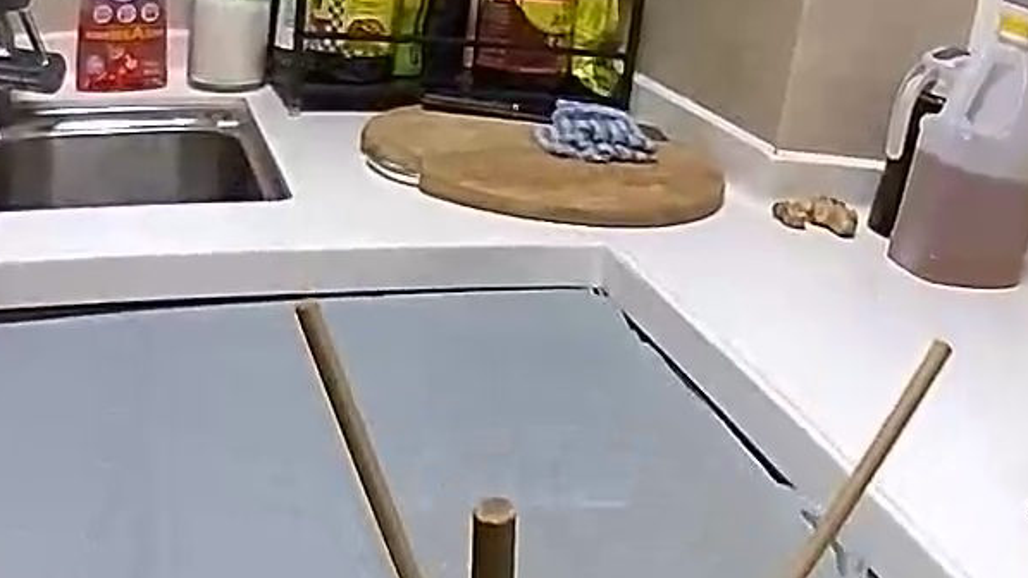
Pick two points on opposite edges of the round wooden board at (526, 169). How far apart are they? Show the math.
Physical size ≈ 33.4 cm
Endpoints: (364, 149), (724, 195)
Size in the image = √((724 - 364)² + (195 - 149)²) = 363 px
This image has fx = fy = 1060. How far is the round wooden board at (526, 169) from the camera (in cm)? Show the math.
Depth = focal length · physical size / size in the image = 1060 · 33.4 / 363 = 97.5 cm
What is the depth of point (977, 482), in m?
0.575
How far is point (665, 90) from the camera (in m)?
1.144
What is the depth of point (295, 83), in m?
1.095
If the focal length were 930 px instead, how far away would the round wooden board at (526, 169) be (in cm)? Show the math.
Depth = focal length · physical size / size in the image = 930 · 33.4 / 363 = 85.6 cm
